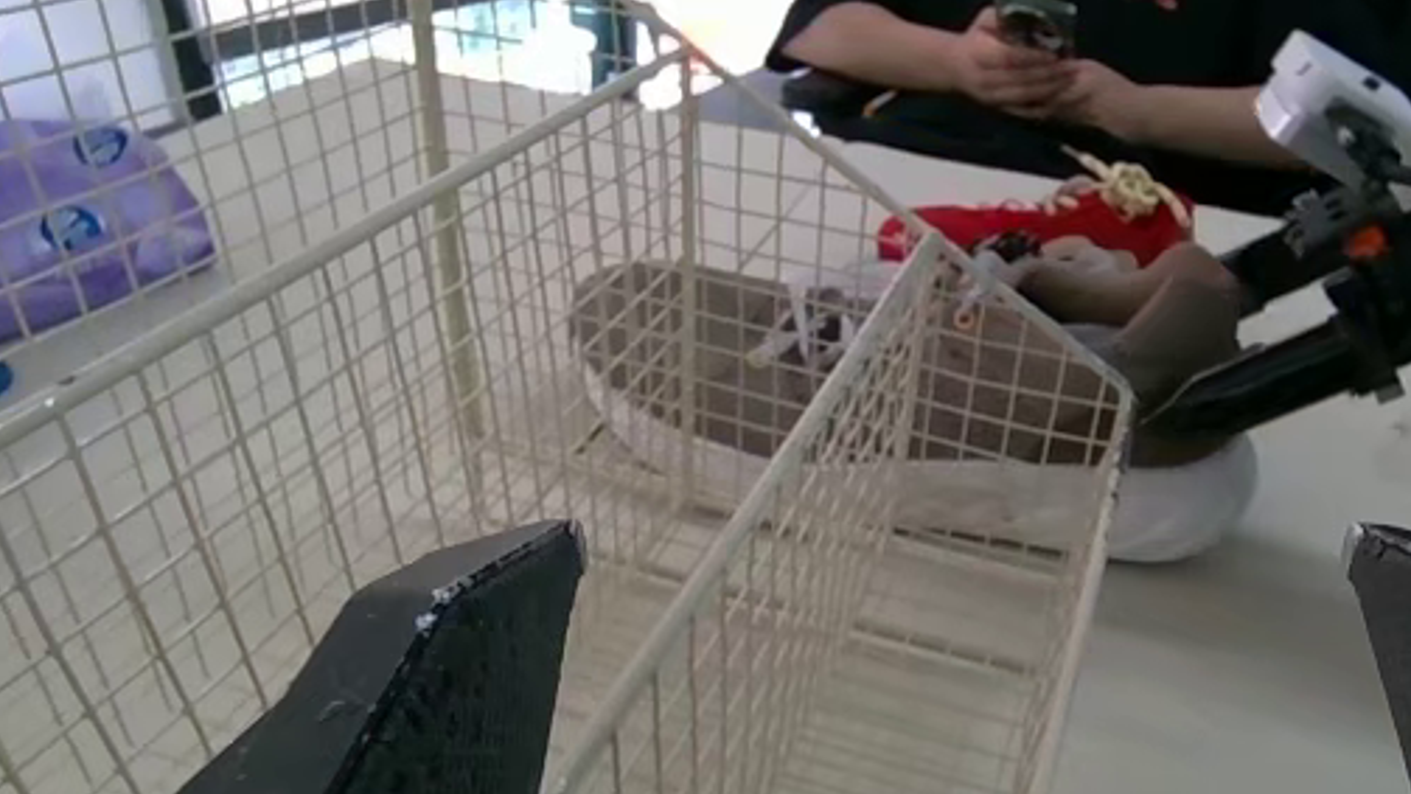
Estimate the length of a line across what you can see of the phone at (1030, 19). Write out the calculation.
True size ≈ 7.1 cm
Endpoints: (997, 9), (1072, 32)
Size in pixels = √((1072 - 997)² + (32 - 9)²) = 78 px
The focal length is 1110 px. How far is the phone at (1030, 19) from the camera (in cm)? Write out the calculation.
Distance = focal length · true size / size in pixels = 1110 · 7.1 / 78 = 101.0 cm
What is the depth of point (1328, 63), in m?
0.36
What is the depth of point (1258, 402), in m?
0.38
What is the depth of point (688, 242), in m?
0.35
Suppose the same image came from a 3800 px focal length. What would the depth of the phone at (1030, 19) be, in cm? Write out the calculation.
Distance = focal length · true size / size in pixels = 3800 · 7.1 / 78 = 345.9 cm
